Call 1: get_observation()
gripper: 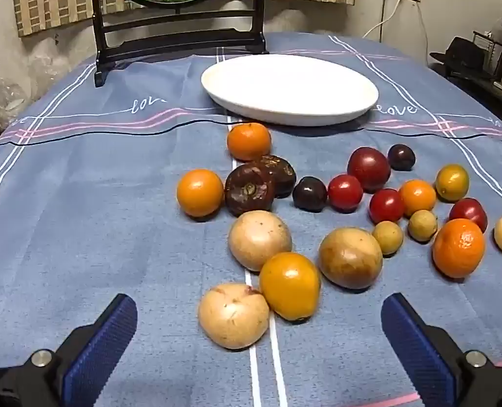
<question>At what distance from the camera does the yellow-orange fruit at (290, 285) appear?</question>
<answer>0.164 meters</answer>
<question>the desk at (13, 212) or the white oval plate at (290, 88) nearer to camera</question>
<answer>the desk</answer>
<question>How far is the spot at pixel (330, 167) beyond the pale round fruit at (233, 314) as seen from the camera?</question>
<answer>0.142 meters</answer>
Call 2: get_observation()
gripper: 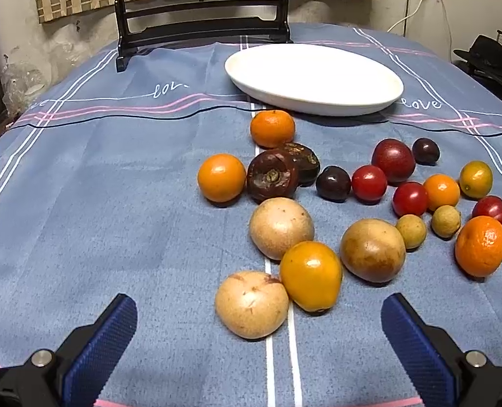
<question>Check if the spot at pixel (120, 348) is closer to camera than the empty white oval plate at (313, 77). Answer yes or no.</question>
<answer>yes</answer>
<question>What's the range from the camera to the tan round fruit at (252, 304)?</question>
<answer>0.151 meters</answer>
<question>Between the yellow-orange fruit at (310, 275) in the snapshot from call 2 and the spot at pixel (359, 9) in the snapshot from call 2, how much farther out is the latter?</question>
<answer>0.879 meters</answer>
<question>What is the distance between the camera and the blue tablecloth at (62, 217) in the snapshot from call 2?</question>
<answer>0.227 meters</answer>
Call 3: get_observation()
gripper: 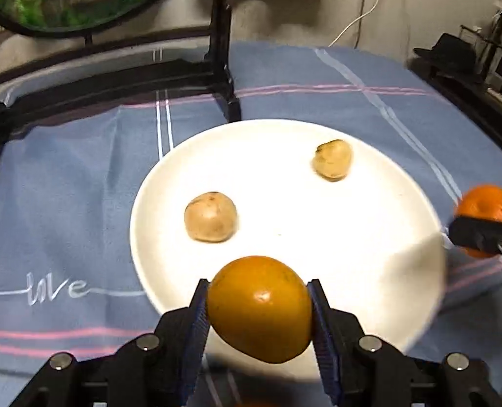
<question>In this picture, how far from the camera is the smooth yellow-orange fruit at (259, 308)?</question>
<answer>0.092 meters</answer>
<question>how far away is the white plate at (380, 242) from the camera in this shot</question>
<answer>0.245 meters</answer>
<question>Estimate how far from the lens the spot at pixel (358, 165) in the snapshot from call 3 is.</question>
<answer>0.295 meters</answer>
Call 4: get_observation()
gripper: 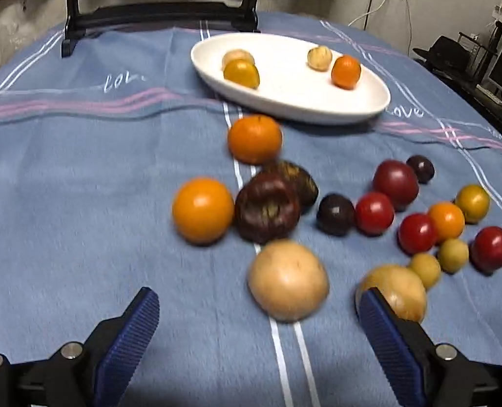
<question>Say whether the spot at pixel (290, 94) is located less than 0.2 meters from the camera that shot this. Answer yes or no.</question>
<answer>no</answer>
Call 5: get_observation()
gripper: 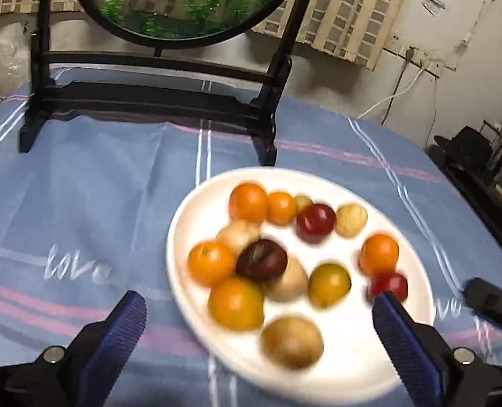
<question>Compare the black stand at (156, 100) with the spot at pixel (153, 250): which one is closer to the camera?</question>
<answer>the spot at pixel (153, 250)</answer>
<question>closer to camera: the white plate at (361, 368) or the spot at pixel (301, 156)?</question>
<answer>the white plate at (361, 368)</answer>
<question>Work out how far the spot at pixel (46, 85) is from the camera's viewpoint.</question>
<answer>0.328 meters</answer>
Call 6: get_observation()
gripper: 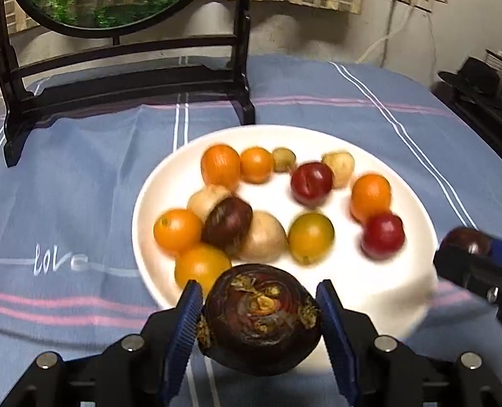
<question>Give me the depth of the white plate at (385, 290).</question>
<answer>0.216 meters</answer>
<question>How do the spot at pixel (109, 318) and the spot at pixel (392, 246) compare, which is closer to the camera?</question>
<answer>the spot at pixel (109, 318)</answer>
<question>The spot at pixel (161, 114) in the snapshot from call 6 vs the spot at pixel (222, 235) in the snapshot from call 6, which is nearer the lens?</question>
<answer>the spot at pixel (222, 235) in the snapshot from call 6</answer>
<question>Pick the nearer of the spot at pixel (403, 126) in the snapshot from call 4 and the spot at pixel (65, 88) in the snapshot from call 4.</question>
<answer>the spot at pixel (65, 88) in the snapshot from call 4</answer>
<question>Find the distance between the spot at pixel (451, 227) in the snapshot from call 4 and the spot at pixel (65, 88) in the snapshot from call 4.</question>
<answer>0.425 meters</answer>
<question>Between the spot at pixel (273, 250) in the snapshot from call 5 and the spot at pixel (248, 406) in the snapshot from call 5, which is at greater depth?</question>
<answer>the spot at pixel (273, 250) in the snapshot from call 5</answer>
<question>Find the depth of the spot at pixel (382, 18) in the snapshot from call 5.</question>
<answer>0.780 meters</answer>
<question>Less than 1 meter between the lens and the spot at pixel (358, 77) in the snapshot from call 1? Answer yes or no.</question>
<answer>yes</answer>
